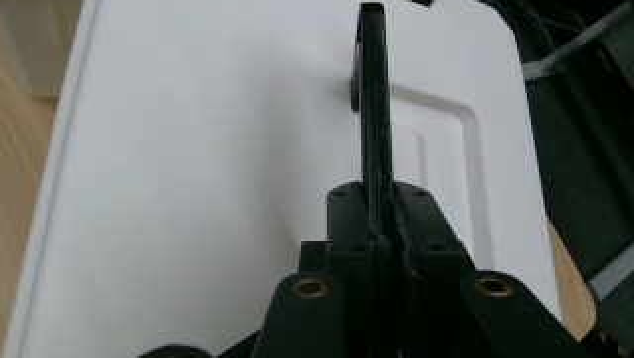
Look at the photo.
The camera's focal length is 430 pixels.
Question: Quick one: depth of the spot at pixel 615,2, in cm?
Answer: 175 centimetres

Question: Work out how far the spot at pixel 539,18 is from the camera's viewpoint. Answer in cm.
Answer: 178 centimetres

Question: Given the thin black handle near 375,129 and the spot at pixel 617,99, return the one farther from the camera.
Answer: the spot at pixel 617,99

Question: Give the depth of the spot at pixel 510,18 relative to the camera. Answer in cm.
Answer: 172 centimetres

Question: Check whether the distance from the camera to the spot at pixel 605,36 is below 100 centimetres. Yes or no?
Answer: no

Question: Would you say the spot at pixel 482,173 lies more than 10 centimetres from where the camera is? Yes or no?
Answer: yes

